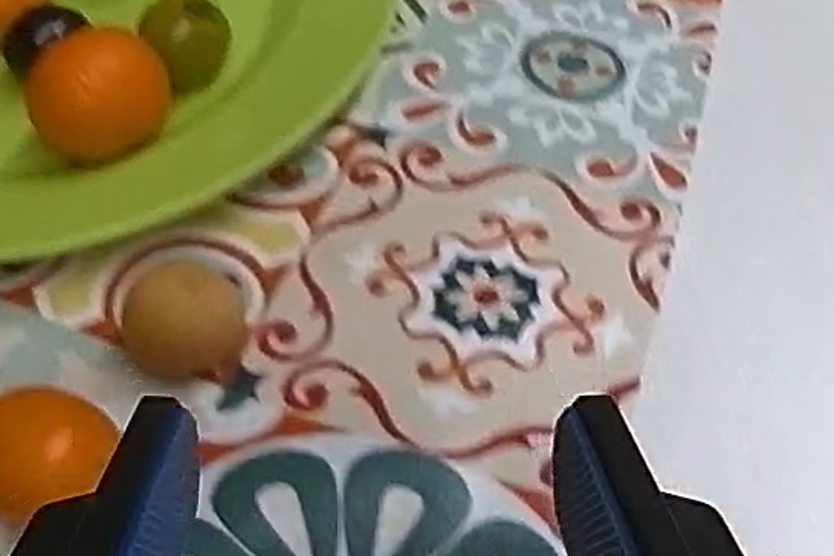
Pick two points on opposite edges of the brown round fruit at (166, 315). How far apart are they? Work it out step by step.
Physical size ≈ 3.3 cm
Endpoints: (114, 303), (249, 334)
Size in pixels = √((249 − 114)² + (334 − 303)²) = 139 px
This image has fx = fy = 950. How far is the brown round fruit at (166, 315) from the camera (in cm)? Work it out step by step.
Depth = focal length × physical size ÷ size in pixels = 950 × 3.3 ÷ 139 = 22.6 cm
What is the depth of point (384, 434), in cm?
20.8
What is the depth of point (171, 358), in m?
0.208
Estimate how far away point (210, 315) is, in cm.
20.9
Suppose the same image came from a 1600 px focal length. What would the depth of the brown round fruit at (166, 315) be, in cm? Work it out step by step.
Depth = focal length × physical size ÷ size in pixels = 1600 × 3.3 ÷ 139 = 38.0 cm
